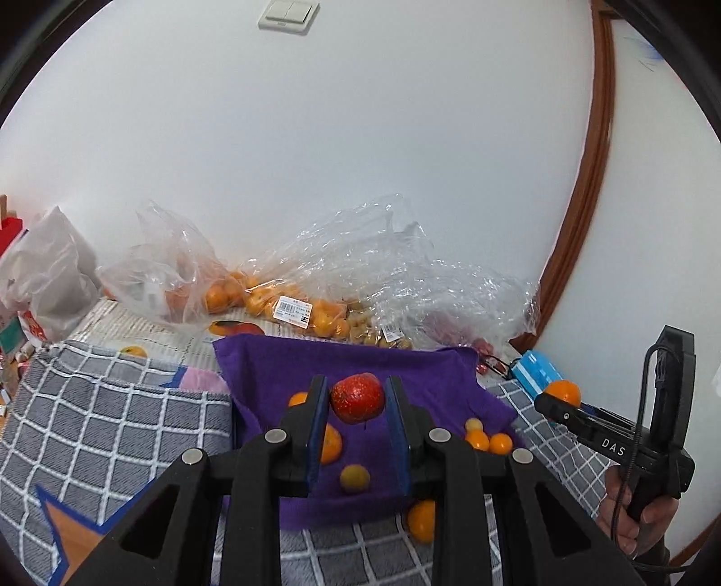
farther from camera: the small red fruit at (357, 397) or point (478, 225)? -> Point (478, 225)
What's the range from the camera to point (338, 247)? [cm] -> 42 cm
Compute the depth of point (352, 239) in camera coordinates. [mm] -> 418 mm
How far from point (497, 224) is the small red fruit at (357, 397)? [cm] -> 57 cm
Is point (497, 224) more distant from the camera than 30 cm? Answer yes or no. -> Yes
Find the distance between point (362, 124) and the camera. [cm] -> 38 cm
